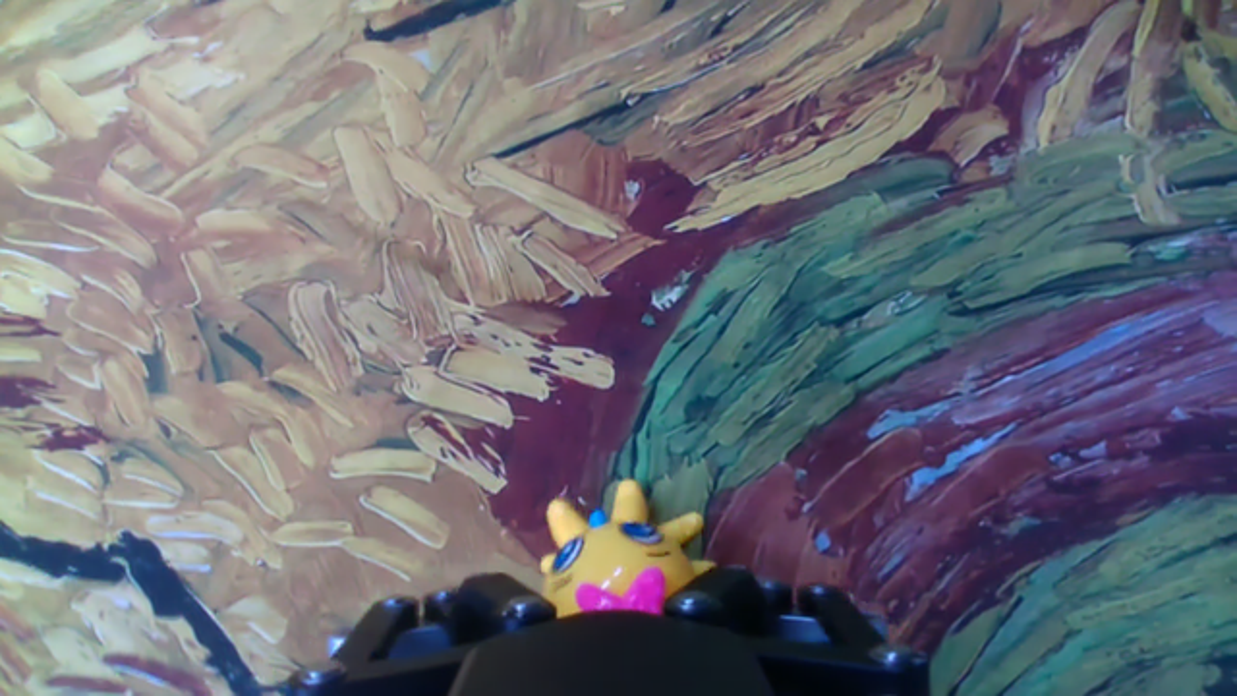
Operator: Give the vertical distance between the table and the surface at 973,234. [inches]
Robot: Its height is 0.0 in.
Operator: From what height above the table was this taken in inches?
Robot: The camera is at 11.7 in.
